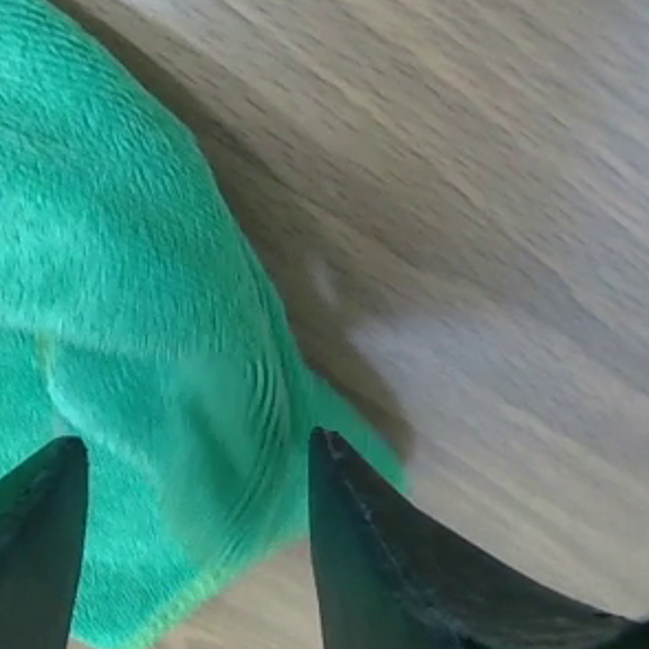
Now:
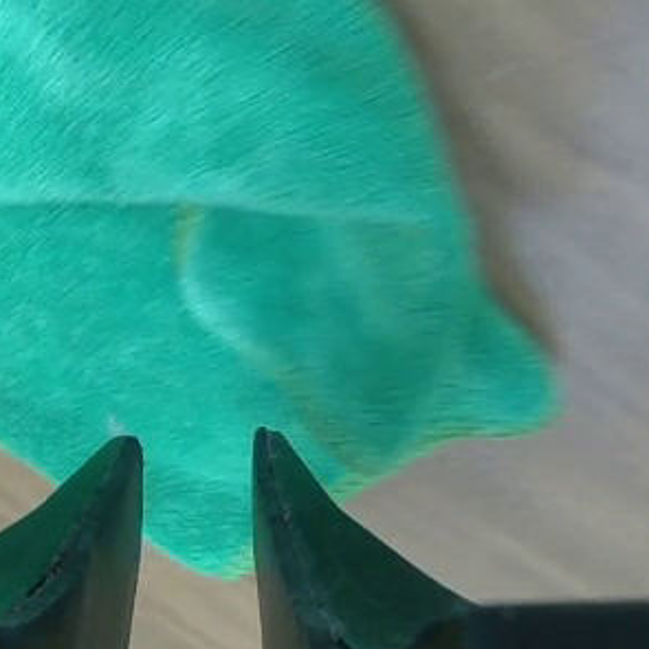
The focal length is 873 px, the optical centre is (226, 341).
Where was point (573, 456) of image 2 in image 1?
hidden
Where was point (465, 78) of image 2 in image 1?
[294, 196]
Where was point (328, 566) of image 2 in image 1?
on the gripper
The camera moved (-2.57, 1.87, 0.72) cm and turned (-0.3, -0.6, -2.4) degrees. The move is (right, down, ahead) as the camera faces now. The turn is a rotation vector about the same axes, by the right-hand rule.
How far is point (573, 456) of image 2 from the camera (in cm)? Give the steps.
Match in image 1: hidden, so can't triangulate
Depth ≈ 18.3 cm
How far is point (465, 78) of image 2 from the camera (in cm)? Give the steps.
Match in image 1: (294, 196)
Lens distortion: small
With the camera's turn undone = (294, 196) rotated by (0.3, 0.6, 2.4) degrees = (309, 194)
Parallax in x = 309 - 465 = -156 px
Pixels from centre = 309 - 226 = 83 px
Depth = (focal length * move right - pixels from centre * move ahead) / parallax = (873 * (-2.57) - 83 * 0.72) / (-156) = (-2243.61 - 59.76) / (-156) = -2303.37 / (-156) = 14.8 cm
